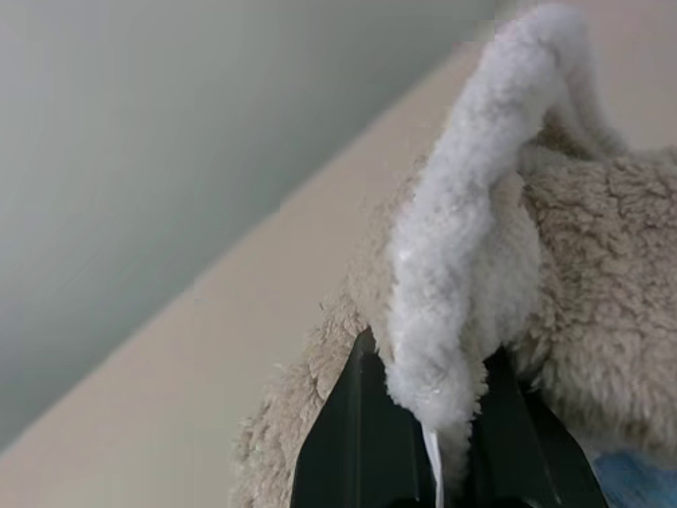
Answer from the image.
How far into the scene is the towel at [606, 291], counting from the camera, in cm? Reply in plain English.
The towel at [606, 291] is at a depth of 7.3 centimetres.

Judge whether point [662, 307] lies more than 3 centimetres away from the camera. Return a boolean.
True

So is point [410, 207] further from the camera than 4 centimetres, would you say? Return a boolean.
True

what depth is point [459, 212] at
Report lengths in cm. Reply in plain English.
The z-distance from the camera to point [459, 212] is 6.2 centimetres.

